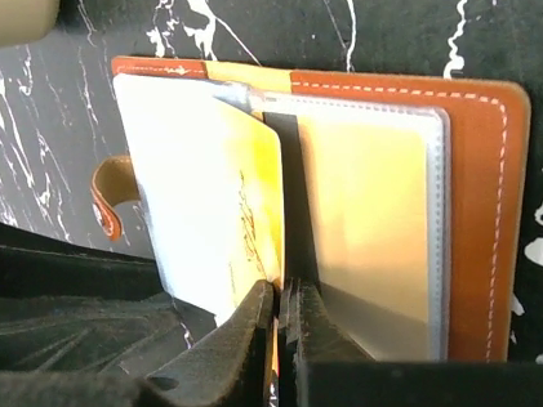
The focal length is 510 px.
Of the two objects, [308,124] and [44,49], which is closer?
[308,124]

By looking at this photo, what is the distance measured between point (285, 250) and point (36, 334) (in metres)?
0.10

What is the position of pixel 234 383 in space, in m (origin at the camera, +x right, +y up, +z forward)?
(-0.005, -0.025, 0.070)

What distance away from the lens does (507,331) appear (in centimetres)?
11.0

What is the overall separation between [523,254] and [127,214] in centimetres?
19.6

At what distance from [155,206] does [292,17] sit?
0.10 meters

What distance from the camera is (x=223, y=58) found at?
0.509 ft

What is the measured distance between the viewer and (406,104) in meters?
0.11

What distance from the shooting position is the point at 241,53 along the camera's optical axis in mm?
148

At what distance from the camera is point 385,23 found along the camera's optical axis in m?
0.11

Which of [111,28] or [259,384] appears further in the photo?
[111,28]

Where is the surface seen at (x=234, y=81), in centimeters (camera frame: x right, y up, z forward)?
(-1.0, 3.4, 14.6)

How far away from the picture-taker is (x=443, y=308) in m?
0.12

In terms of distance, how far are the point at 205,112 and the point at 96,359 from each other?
114 millimetres

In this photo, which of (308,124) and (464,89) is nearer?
(464,89)

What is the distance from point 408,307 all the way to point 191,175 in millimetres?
85

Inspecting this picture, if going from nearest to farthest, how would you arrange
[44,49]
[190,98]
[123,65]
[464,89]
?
[464,89] < [190,98] < [123,65] < [44,49]

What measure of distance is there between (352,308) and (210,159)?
64mm

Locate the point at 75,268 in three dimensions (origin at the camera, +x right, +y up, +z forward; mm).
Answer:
(-81, -27, 216)

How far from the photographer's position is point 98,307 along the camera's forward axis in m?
0.20

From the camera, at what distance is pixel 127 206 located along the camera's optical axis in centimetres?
25.2

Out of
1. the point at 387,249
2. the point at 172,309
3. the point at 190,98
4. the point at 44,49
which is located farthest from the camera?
the point at 44,49

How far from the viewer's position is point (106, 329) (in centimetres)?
20.3
